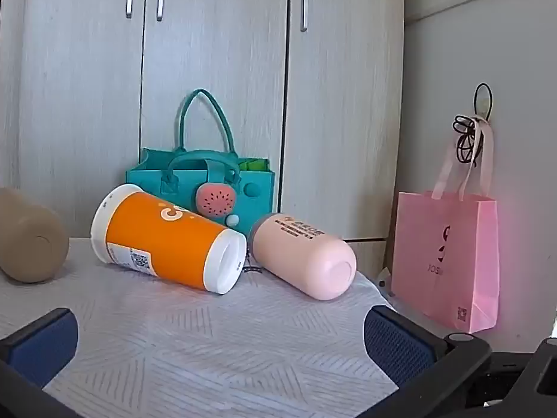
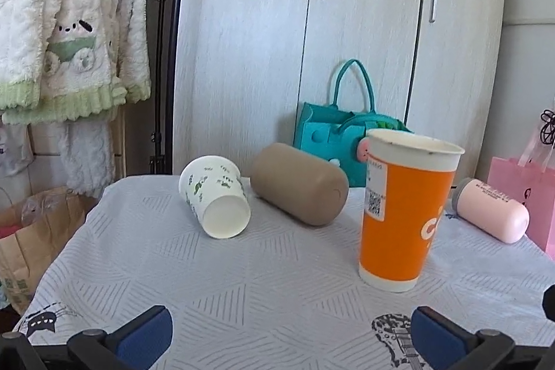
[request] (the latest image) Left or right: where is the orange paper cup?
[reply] right
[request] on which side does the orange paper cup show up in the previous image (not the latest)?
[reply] left
